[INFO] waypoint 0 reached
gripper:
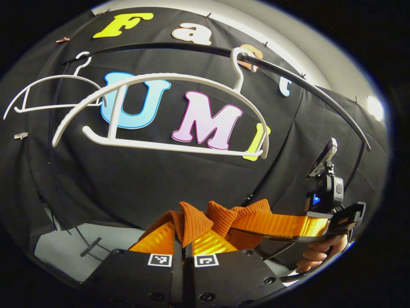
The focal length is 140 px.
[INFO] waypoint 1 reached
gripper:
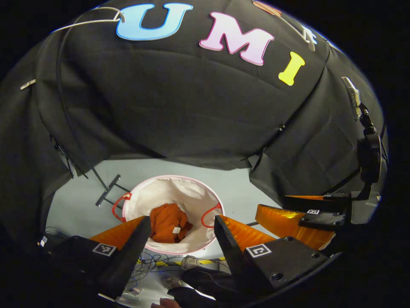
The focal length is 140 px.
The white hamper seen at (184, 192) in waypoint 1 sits 55.5 cm from the camera.
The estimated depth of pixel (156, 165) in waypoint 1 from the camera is 107.6 cm.
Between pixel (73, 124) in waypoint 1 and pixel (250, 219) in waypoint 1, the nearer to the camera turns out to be pixel (73, 124) in waypoint 1.
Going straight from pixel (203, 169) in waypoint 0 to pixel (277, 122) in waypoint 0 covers 62.6 cm.
